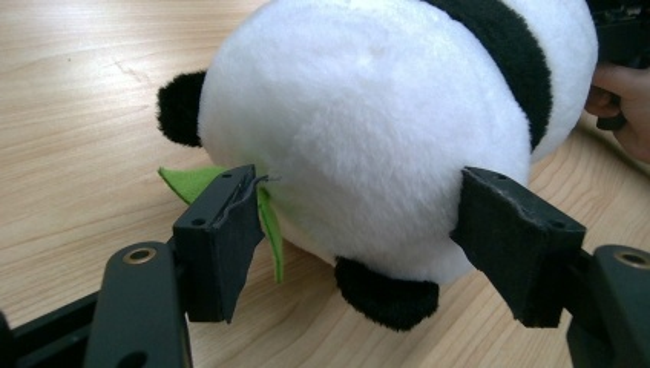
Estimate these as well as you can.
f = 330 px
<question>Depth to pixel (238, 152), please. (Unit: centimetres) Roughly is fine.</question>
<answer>12 centimeters.</answer>
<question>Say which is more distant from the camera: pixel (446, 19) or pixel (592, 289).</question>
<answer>Pixel (446, 19).</answer>
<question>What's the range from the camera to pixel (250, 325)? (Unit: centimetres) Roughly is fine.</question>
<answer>14 centimeters.</answer>
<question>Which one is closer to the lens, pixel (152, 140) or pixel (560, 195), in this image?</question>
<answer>Pixel (152, 140).</answer>
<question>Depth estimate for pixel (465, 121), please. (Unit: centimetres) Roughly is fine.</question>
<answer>11 centimeters.</answer>
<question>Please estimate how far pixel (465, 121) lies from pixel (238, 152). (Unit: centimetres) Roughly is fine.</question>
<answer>8 centimeters.</answer>
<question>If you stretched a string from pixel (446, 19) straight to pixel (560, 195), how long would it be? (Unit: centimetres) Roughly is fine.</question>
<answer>22 centimeters.</answer>
